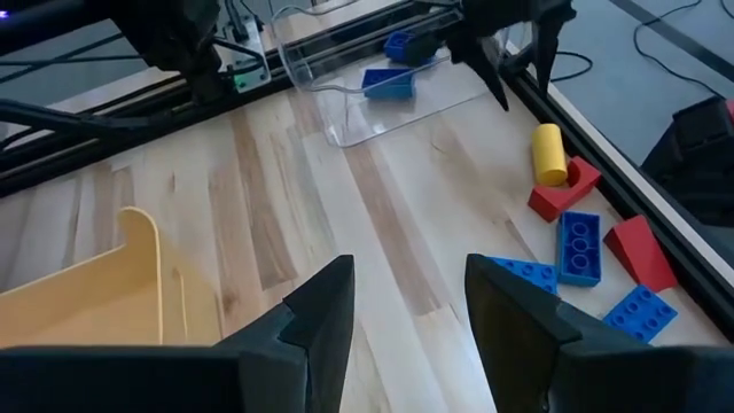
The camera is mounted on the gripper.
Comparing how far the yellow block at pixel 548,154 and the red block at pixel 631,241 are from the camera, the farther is the yellow block.
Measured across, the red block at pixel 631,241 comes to three centimetres.
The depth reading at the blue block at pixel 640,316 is twenty-nine centimetres.
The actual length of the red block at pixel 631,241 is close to six centimetres.
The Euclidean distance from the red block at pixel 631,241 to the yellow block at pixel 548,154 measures eleven centimetres.
